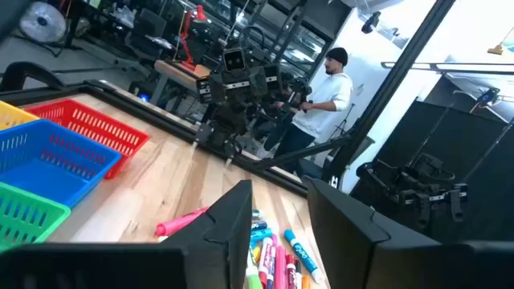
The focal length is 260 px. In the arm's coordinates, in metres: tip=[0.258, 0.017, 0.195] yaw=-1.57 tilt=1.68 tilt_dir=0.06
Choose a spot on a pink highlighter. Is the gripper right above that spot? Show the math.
Pink highlighter: at (166, 228)
Spot straight below the gripper: below the image
Offset right in the image ≈ -0.059 m
Offset up in the image ≈ 0.218 m
Image right, in the arm's axes = (cos(yaw), sin(yaw)) = (cos(-1.57), sin(-1.57)) = (0.001, -1.000)
Image up, in the arm's axes = (-sin(yaw), cos(yaw)) = (1.000, 0.001)
Move = offset right × image right + offset up × image up = -0.059 × (0.001, -1.000) + 0.218 × (1.000, 0.001) = (0.218, 0.059) m
Target = tip + move = (0.258, 0.017) + (0.218, 0.059) = (0.476, 0.076) m
Distance to move = √(0.218² + 0.059²) = 0.226 m
Lined up (within 0.02 m)? 0.226 ≥ 0.02, so no
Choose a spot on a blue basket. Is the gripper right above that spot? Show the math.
Blue basket: at (56, 164)
Spot straight below the gripper: below the image
Offset right in the image ≈ -0.239 m
Offset up in the image ≈ 0.243 m
Image right, in the arm's axes = (cos(yaw), sin(yaw)) = (cos(-1.57), sin(-1.57)) = (0.001, -1.000)
Image up, in the arm's axes = (-sin(yaw), cos(yaw)) = (1.000, 0.001)
Move = offset right × image right + offset up × image up = -0.239 × (0.001, -1.000) + 0.243 × (1.000, 0.001) = (0.243, 0.239) m
Target = tip + move = (0.258, 0.017) + (0.243, 0.239) = (0.501, 0.256) m
Distance to move = √(0.243² + 0.239²) = 0.341 m
Lined up (within 0.02 m)? 0.341 ≥ 0.02, so no
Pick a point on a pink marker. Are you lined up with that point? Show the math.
Pink marker: at (281, 251)
Spot straight below the gripper: below the image
Offset right in the image ≈ 0.128 m
Offset up in the image ≈ 0.296 m
Image right, in the arm's axes = (cos(yaw), sin(yaw)) = (cos(-1.57), sin(-1.57)) = (0.001, -1.000)
Image up, in the arm's axes = (-sin(yaw), cos(yaw)) = (1.000, 0.001)
Move = offset right × image right + offset up × image up = 0.128 × (0.001, -1.000) + 0.296 × (1.000, 0.001) = (0.296, -0.128) m
Target = tip + move = (0.258, 0.017) + (0.296, -0.128) = (0.554, -0.111) m
Distance to move = √(0.296² + (-0.128)²) = 0.322 m
Lined up (within 0.02 m)? 0.322 ≥ 0.02, so no
